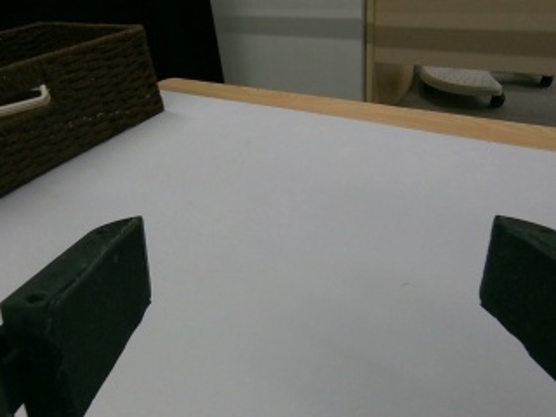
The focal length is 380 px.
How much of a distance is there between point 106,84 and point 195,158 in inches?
6.39

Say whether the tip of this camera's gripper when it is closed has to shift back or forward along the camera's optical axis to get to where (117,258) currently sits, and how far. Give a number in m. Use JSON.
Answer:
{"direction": "back", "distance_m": 0.031}

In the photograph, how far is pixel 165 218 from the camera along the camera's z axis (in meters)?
0.356

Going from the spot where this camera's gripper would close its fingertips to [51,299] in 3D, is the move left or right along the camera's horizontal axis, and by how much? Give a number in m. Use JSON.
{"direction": "left", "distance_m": 0.047}

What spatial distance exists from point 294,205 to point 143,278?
258 mm

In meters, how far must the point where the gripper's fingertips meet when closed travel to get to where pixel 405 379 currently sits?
0.145

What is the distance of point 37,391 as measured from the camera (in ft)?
0.210

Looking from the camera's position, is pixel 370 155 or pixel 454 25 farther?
pixel 454 25

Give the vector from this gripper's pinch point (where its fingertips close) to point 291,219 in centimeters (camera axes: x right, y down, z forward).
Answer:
(0.2, 0.3, 21.9)

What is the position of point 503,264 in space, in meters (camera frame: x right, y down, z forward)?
(0.047, 0.012, 0.077)

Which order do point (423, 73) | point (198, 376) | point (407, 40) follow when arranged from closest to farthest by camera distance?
point (198, 376), point (407, 40), point (423, 73)

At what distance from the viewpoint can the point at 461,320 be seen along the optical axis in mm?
233

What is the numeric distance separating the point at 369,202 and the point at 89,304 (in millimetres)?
292

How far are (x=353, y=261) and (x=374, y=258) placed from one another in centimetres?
1.6

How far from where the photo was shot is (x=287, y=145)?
0.436 meters

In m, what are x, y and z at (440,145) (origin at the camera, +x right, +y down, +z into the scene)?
(0.171, -0.067, 0.395)

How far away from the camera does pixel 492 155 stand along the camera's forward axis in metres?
0.369

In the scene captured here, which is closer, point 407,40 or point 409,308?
point 409,308

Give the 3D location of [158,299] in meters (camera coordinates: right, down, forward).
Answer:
(-0.087, 0.067, 0.278)

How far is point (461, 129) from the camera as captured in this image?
17.80 inches

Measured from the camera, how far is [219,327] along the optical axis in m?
0.252

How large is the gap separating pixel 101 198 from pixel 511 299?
39.7 cm

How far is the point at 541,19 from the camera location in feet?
3.693

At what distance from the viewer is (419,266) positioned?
27.1 centimetres

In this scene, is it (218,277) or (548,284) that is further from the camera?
(218,277)

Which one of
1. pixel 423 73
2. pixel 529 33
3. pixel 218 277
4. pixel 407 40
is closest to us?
pixel 218 277

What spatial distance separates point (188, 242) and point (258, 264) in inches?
2.76
